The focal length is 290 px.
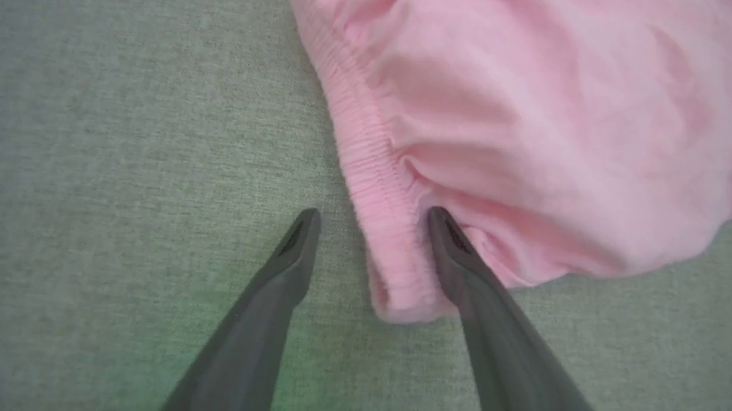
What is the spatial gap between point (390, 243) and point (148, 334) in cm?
8.0

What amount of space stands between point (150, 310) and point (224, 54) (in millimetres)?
96

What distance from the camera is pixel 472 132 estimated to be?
0.082 m

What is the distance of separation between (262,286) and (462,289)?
52 mm

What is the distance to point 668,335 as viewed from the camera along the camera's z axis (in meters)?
0.113

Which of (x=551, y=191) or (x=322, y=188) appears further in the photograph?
(x=322, y=188)

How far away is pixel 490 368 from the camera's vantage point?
6.3 centimetres

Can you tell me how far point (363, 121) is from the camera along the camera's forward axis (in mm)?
98

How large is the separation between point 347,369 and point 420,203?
5.9 centimetres

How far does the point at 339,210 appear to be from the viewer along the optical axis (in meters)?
0.102

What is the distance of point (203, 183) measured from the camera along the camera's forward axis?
96mm

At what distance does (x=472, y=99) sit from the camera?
0.079 metres

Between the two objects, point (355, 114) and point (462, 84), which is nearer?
point (462, 84)

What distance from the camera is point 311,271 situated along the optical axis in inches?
3.45

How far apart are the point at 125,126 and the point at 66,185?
1.05 inches

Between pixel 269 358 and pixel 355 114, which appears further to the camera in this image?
pixel 355 114

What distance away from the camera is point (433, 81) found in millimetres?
83

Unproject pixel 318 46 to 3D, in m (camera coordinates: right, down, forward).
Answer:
(-0.018, -0.060, 0.104)

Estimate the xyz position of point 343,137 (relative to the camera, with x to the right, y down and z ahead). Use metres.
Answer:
(-0.008, -0.025, 0.101)

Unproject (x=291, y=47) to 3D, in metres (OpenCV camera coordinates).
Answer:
(-0.031, -0.065, 0.114)

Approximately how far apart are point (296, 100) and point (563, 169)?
0.306ft
